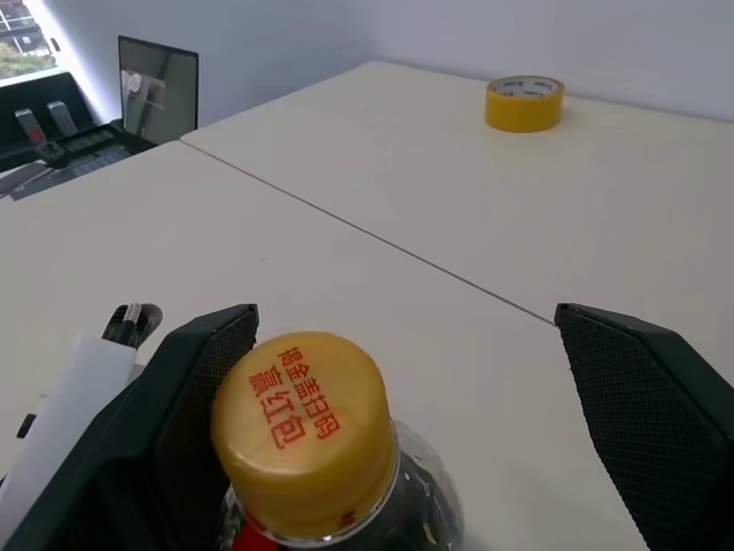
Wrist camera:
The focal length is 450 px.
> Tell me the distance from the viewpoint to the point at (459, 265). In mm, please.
332 millimetres
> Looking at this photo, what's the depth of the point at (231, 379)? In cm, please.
7.1 centimetres
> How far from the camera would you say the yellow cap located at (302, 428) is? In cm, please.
6.8 centimetres
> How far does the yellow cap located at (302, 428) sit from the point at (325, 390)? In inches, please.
0.3 inches
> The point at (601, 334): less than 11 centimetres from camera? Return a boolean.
true
